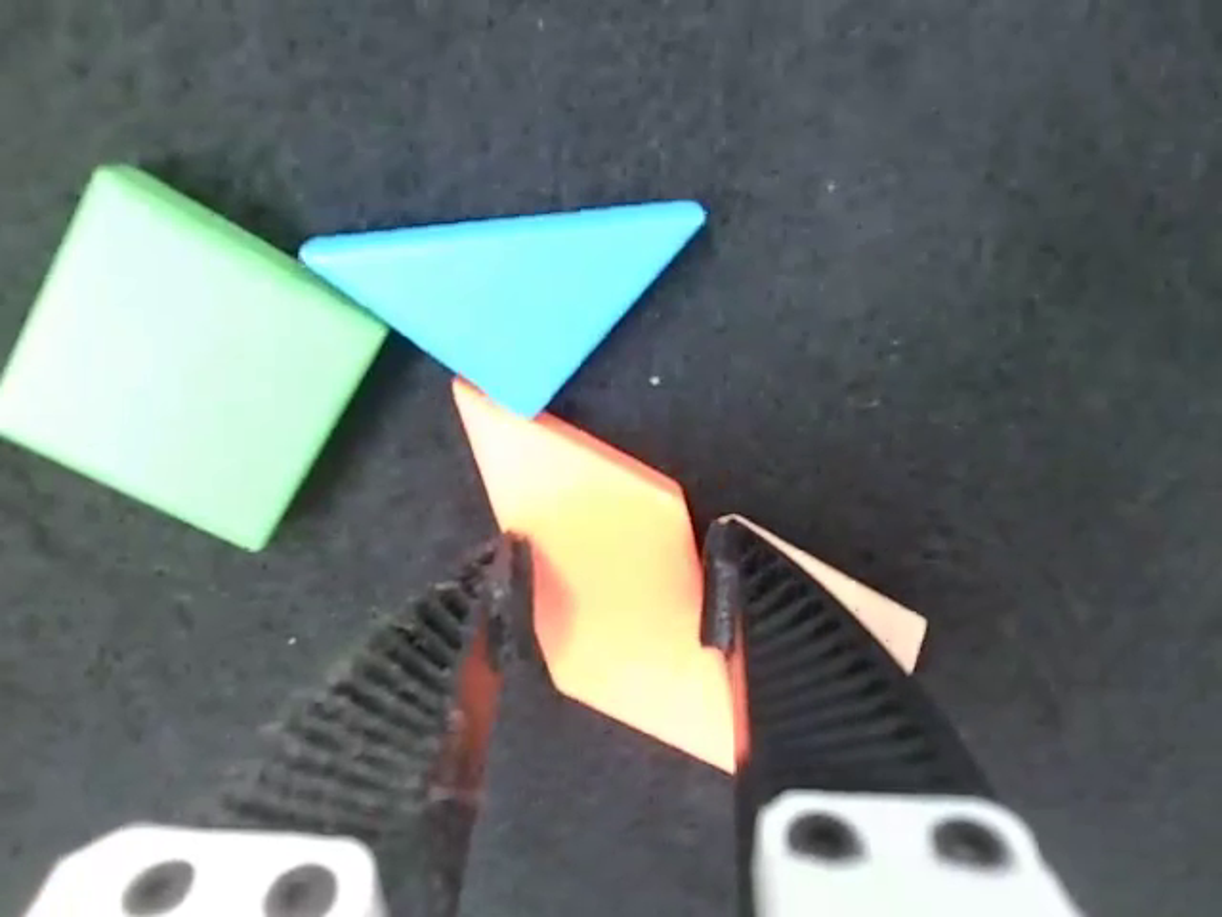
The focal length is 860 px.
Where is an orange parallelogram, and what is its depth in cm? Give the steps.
Location: (602, 554)
Edge pixels: (533, 597), (695, 541)
Size in the image = sqrt((695 - 533)^2 + (597 - 541)^2) = 171 px
Actual size ≈ 2.4 cm
Depth = focal length * actual size / size in the image = 860 * 2.4 / 171 = 12.1 cm
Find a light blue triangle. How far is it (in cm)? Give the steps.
Location: (518, 285)
Edge pixels: (502, 219), (522, 414)
Size in the image = sqrt((522 - 502)^2 + (414 - 219)^2) = 196 px
Actual size ≈ 2.4 cm
Depth = focal length * actual size / size in the image = 860 * 2.4 / 196 = 10.5 cm
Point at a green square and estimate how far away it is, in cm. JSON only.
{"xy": [182, 352], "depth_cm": 10.3}
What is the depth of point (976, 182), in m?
0.115
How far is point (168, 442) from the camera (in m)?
0.106
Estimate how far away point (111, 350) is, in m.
0.102
